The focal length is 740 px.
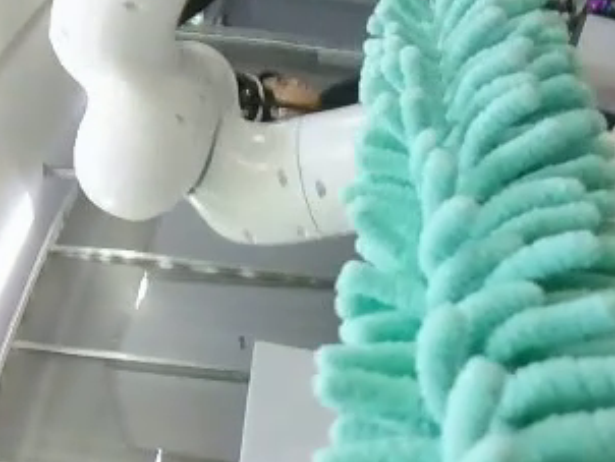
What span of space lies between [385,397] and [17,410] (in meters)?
3.301

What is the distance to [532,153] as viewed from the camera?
128mm

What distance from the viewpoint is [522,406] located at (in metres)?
0.098

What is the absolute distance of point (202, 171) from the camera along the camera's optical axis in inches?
22.73

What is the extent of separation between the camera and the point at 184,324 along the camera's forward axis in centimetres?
342.1

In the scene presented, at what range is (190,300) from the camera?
3.502 m

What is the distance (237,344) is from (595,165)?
3.331 m

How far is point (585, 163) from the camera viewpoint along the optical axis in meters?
0.125

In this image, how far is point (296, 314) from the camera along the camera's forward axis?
3.508 m

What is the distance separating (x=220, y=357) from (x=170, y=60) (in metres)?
2.898

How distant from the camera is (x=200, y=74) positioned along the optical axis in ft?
1.885

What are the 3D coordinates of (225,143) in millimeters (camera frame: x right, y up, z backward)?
(-66, 69, -579)

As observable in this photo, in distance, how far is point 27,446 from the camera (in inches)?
116.57

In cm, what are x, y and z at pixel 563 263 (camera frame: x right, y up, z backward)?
(4.0, -0.5, -11.2)

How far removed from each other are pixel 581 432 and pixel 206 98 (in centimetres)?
51.0

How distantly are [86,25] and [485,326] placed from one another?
49.1 cm

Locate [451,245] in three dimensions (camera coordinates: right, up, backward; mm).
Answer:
(24, -2, -121)
